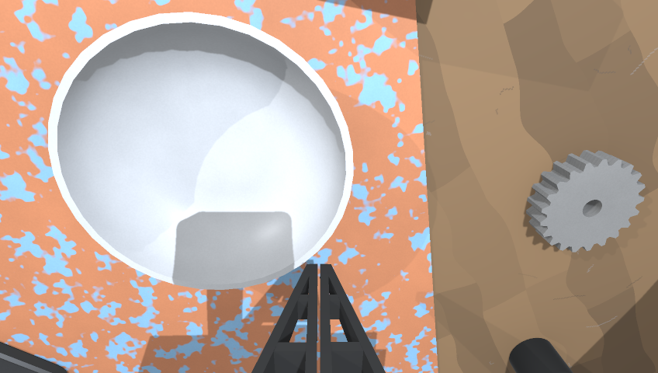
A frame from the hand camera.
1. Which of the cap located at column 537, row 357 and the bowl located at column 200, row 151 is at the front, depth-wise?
the bowl
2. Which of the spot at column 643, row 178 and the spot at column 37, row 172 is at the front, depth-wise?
the spot at column 37, row 172
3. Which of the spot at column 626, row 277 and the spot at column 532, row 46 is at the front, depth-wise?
the spot at column 532, row 46
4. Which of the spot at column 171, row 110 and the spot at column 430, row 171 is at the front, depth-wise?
the spot at column 171, row 110
